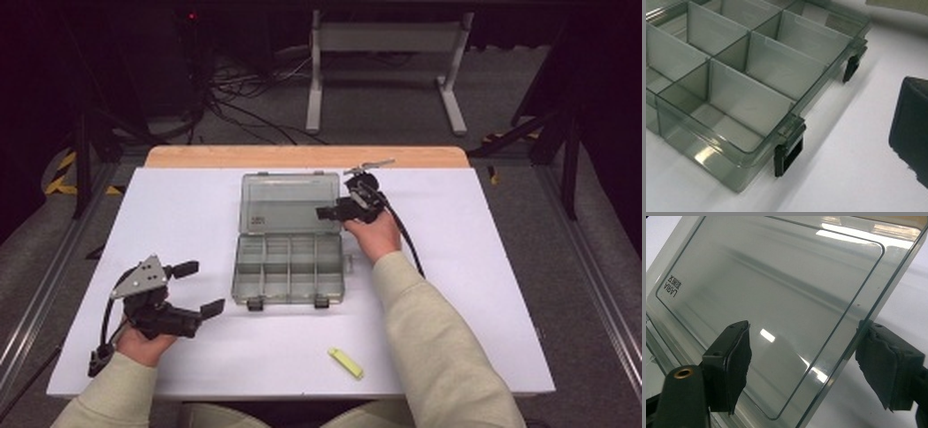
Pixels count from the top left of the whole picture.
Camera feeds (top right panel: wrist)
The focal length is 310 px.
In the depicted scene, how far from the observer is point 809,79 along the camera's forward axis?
22.9 centimetres

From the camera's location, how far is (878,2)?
13.22 inches

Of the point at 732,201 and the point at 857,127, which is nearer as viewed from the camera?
the point at 732,201

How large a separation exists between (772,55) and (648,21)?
3.84 inches

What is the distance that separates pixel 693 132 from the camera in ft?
0.507

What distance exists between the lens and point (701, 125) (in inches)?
5.97

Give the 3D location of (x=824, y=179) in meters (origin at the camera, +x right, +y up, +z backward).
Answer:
(0.022, -0.046, -0.200)

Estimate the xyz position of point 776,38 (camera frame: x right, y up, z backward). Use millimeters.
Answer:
(-10, 61, -278)

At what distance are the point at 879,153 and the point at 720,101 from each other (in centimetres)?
11.6

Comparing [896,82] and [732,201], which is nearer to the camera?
[732,201]

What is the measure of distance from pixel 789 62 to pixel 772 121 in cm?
5.4

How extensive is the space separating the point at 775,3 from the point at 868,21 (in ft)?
0.280

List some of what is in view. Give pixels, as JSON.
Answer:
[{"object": "box", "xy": [733, 65]}]

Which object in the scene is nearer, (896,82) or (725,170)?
(725,170)

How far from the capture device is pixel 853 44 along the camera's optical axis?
0.816 ft

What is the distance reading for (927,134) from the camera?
0.280 ft

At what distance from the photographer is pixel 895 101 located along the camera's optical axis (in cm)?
27.5

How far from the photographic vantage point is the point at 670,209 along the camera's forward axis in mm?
159
